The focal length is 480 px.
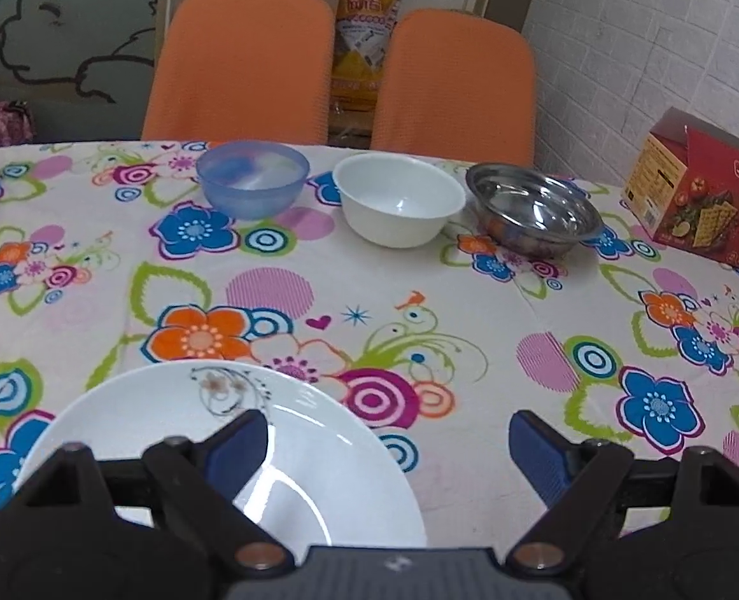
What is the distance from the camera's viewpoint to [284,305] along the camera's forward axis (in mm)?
333

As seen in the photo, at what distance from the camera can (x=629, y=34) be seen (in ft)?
2.665

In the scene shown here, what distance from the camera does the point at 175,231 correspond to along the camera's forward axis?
376 mm

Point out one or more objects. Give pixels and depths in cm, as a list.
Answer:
- white plate (335, 452): 21.2 cm
- red cracker box (713, 204): 47.5 cm
- flowered tablecloth (452, 312): 35.6 cm

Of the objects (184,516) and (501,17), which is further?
(501,17)

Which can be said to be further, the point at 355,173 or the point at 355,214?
the point at 355,173

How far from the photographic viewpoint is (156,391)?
211mm

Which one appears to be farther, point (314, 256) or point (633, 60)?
point (633, 60)

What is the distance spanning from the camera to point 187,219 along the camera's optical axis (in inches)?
15.36

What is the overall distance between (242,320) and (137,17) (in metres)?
1.341

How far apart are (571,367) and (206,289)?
27.4 centimetres

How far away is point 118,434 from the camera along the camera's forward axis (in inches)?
7.77

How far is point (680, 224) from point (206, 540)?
0.621m

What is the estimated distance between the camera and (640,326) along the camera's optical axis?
384mm

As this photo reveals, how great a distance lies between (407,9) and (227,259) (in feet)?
3.957

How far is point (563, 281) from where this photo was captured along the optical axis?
1.363ft

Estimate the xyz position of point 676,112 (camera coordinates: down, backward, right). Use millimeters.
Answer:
(-248, -489, 397)

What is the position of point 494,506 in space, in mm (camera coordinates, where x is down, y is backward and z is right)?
(114, -237, 67)
